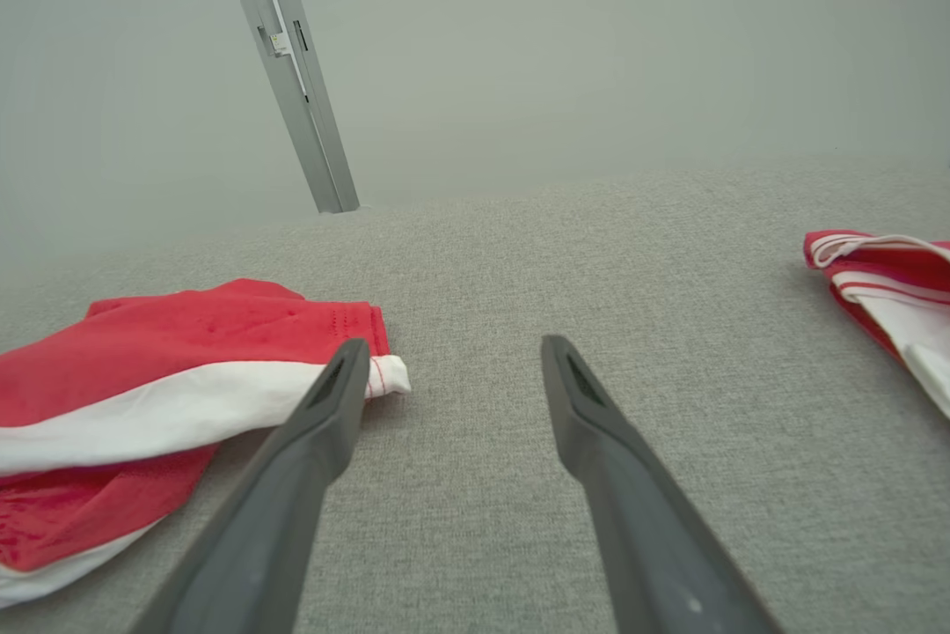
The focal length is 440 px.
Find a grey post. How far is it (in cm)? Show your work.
Position in the image: (303, 106)
Opposite edges: (280, 111), (327, 94)
Size in pixels = √((327 − 280)² + (111 − 94)²) = 50 px
Real size ≈ 7.4 cm
Depth = focal length × real size / size in pixels = 440 × 7.4 / 50 = 65.1 cm
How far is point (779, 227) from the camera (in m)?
0.261
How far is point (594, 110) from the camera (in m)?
0.599
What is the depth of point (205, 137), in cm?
65.1
